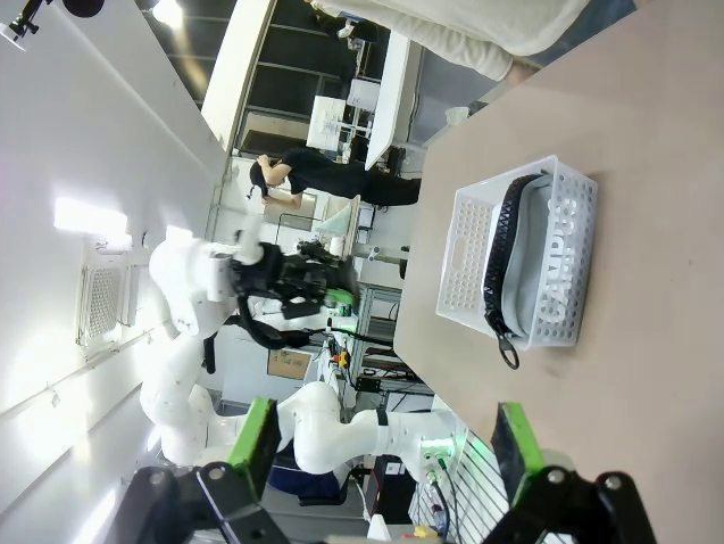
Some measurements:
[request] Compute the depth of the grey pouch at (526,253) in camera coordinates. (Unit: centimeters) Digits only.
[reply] 44.4
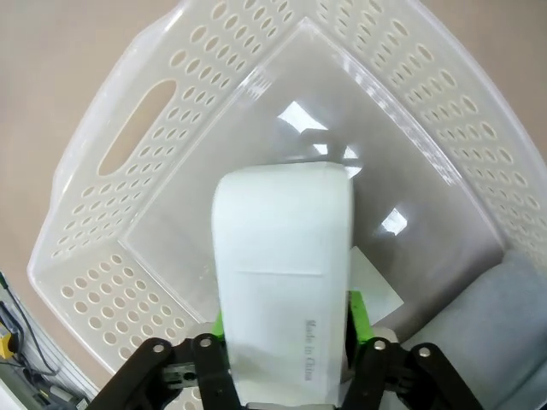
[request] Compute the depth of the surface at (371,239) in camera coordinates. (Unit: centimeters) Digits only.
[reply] 17.0
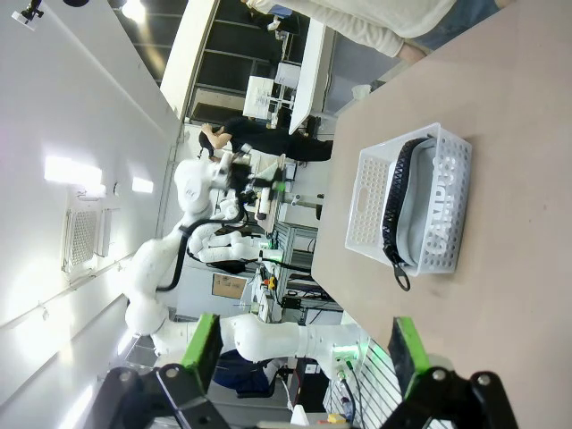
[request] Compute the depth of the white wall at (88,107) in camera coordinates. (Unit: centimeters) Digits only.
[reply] 218.9
